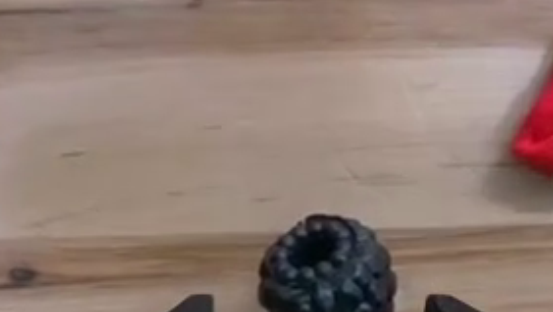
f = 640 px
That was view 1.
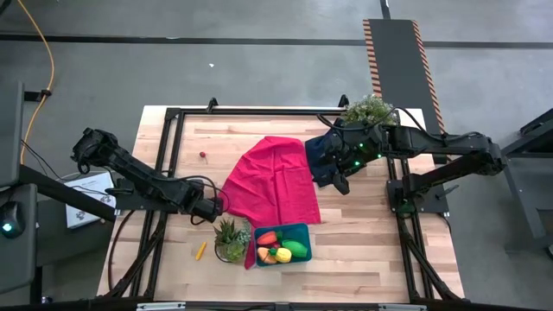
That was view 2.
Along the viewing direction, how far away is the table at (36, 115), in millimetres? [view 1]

114

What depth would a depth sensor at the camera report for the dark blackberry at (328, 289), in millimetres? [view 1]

101

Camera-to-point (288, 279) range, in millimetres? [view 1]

103

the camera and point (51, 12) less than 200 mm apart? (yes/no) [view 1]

yes

